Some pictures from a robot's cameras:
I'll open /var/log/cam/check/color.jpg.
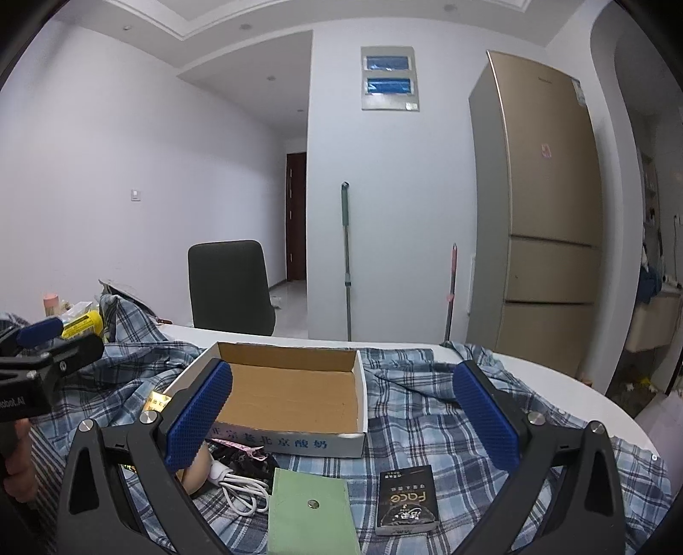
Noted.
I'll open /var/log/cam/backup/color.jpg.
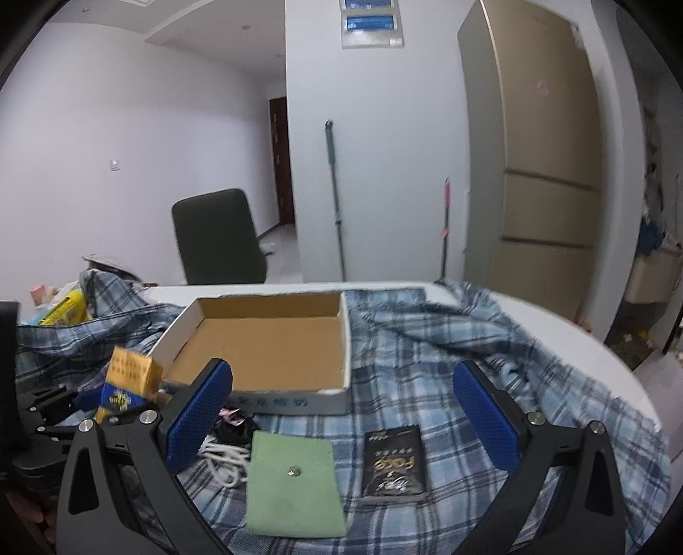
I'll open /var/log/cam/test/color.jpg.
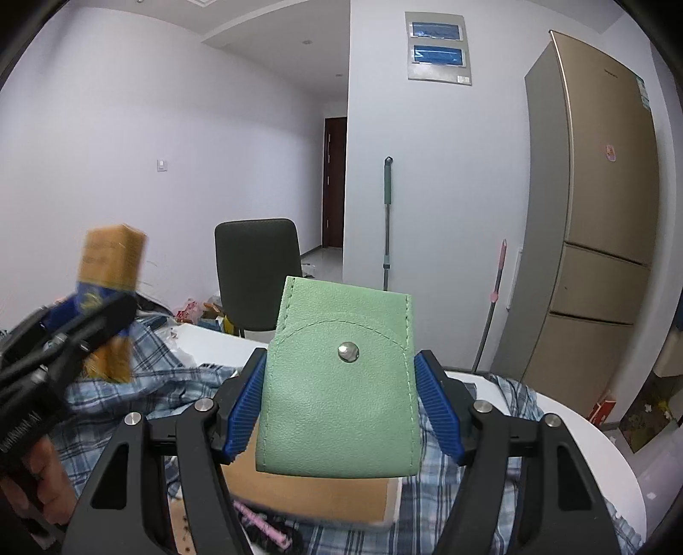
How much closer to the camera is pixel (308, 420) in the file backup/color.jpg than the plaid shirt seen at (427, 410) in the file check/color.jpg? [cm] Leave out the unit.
7.1

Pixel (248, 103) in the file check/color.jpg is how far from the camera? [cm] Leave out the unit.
239.6

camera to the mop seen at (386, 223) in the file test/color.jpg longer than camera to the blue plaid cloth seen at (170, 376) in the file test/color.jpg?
yes

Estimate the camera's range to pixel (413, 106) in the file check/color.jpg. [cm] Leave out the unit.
118.4

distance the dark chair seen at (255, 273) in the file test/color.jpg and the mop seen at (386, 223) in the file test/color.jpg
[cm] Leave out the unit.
68.0

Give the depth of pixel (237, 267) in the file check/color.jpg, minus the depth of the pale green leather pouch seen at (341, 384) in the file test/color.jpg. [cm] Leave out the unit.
97.8

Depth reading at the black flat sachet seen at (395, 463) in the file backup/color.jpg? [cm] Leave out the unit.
16.0

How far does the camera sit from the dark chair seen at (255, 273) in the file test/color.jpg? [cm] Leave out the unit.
107.5

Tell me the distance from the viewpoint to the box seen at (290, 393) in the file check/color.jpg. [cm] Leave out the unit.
34.4

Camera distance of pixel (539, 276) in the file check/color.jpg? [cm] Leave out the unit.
79.9

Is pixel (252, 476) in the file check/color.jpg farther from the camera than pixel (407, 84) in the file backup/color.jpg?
no

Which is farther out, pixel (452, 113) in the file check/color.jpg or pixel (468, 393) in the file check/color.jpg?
pixel (452, 113) in the file check/color.jpg

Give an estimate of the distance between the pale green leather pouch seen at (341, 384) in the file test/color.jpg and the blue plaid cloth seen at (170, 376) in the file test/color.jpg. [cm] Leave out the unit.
33.4

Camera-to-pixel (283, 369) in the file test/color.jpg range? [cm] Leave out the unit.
10.6

